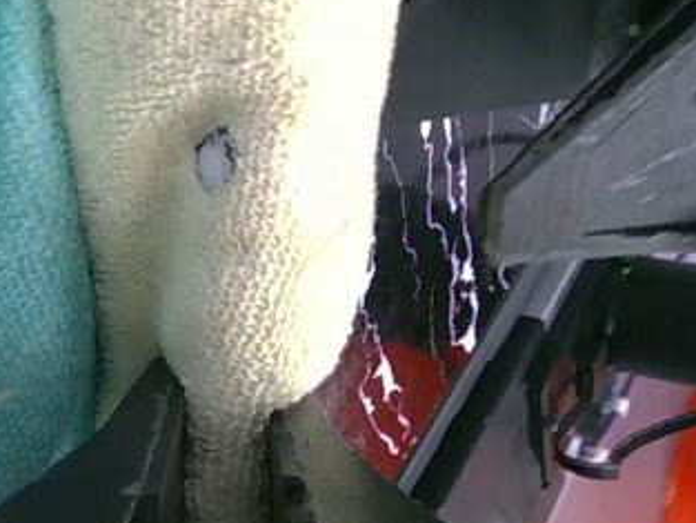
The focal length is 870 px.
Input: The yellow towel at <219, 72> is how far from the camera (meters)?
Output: About 0.114 meters
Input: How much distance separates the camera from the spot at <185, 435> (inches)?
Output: About 4.9 inches
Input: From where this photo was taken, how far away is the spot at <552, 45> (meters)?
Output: About 0.207 meters
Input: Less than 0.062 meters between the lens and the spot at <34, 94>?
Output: Nope
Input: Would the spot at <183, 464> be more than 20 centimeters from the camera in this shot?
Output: Nope
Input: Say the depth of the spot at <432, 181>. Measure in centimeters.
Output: About 29.0 centimeters
